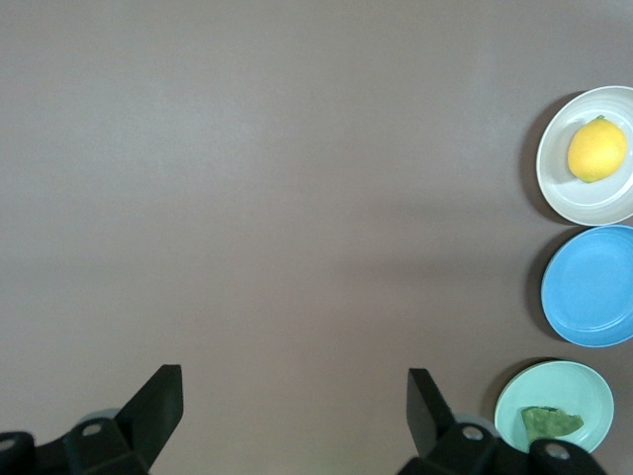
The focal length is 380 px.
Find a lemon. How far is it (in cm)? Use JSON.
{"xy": [596, 153], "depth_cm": 50.9}
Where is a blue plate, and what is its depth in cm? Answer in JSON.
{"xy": [587, 279], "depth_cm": 59.8}
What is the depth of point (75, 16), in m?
0.516
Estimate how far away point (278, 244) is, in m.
0.584
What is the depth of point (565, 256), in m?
0.587
